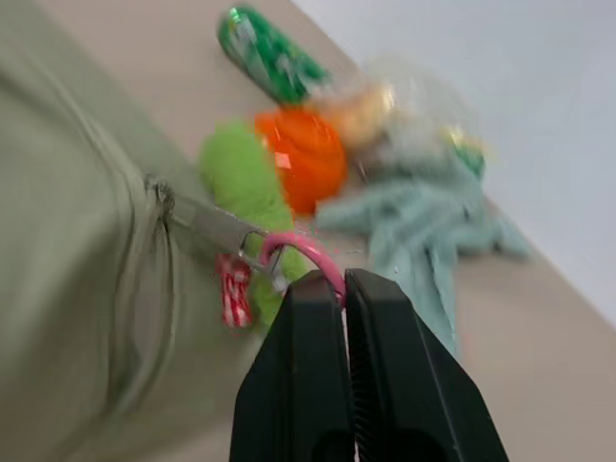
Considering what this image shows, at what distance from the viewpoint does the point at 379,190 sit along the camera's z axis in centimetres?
45.4

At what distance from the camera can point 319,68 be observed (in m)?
0.526

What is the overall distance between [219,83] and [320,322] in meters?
0.487

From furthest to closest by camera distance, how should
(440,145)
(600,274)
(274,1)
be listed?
(274,1), (600,274), (440,145)

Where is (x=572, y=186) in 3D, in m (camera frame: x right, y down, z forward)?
(0.295, -0.049, 0.561)

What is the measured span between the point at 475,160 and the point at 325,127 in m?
0.165

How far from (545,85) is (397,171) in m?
0.229

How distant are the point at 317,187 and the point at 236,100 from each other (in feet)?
0.510

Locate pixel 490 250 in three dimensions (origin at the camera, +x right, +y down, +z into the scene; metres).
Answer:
(0.196, 0.021, 0.541)

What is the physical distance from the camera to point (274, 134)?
425mm

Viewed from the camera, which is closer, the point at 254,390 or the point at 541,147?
the point at 254,390

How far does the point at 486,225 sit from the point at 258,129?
0.821 ft

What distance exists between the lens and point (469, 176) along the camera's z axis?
1.687 feet

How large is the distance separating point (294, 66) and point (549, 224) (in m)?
0.344

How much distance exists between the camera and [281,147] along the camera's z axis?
41.9cm

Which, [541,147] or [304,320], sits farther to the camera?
[541,147]

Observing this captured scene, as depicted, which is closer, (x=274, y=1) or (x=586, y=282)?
(x=586, y=282)

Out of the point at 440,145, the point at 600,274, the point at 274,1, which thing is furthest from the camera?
the point at 274,1

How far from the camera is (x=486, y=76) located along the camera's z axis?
603 millimetres

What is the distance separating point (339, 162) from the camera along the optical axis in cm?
43.9

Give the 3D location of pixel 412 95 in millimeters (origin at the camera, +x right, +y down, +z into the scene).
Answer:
(100, -130, 478)

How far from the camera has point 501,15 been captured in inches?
22.82

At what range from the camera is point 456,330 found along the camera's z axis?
423mm
